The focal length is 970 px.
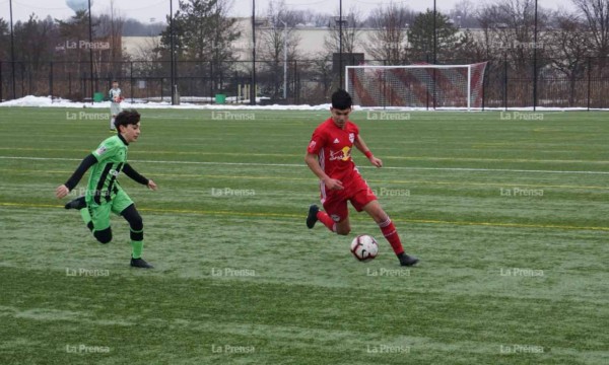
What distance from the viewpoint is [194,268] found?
941 centimetres

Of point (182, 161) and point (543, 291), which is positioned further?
point (182, 161)

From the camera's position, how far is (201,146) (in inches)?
979

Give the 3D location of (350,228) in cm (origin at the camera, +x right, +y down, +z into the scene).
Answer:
(54, 54, 1128)

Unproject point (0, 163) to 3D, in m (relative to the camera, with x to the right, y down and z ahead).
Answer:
(-6.42, -0.40, 20.41)

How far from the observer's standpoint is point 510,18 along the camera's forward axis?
68.5m

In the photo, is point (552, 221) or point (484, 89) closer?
point (552, 221)

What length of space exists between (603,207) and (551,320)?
254 inches

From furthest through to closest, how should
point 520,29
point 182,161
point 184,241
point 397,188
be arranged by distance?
point 520,29 > point 182,161 > point 397,188 > point 184,241

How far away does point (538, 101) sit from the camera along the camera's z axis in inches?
2079

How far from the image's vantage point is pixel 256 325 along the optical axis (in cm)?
721

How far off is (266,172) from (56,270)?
9167 millimetres

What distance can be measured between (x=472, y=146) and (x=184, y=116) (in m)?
21.4

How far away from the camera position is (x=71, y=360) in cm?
637

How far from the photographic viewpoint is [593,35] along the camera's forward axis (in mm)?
62531

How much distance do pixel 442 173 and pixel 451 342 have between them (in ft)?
37.1

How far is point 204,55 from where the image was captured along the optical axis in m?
74.3

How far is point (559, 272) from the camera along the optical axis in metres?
9.04

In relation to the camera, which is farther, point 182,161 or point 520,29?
point 520,29

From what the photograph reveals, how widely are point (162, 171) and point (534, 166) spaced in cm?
731

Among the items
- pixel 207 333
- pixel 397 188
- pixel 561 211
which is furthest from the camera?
pixel 397 188

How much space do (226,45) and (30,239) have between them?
65962 millimetres

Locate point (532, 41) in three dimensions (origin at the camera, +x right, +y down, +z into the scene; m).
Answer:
(15.02, -9.34, 63.72)
